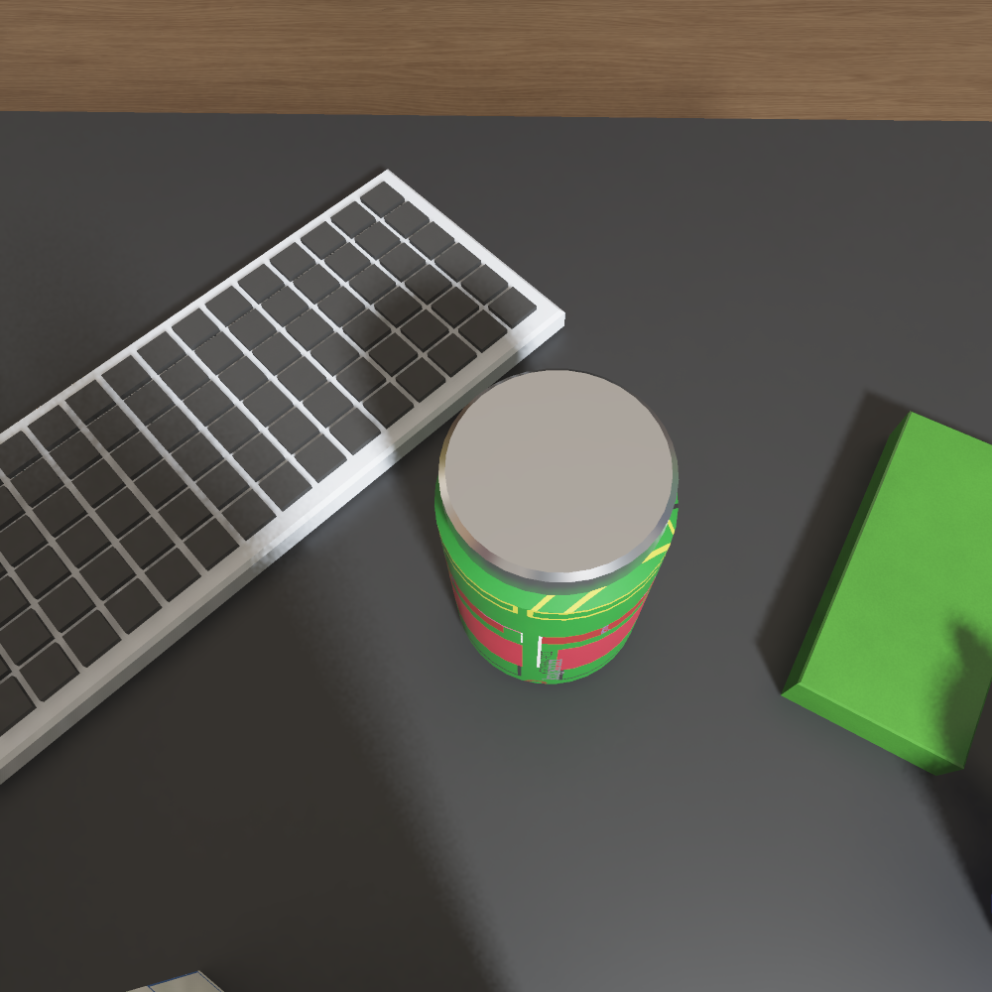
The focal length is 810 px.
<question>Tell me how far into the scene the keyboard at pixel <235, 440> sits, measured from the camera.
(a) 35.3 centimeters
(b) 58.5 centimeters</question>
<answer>(a)</answer>
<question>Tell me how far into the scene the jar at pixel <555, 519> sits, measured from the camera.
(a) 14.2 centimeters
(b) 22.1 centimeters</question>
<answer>(b)</answer>
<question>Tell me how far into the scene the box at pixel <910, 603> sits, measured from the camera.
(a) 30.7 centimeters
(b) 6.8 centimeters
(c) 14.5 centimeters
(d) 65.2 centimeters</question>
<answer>(a)</answer>
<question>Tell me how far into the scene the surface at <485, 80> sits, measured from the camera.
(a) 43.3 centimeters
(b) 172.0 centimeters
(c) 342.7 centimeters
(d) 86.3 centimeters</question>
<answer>(b)</answer>
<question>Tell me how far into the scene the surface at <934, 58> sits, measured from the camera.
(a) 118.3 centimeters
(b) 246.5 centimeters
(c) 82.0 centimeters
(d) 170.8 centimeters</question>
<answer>(d)</answer>
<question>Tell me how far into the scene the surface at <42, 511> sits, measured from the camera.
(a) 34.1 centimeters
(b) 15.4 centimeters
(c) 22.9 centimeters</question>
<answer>(a)</answer>
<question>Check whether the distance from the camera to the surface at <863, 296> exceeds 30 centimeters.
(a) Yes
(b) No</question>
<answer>(a)</answer>
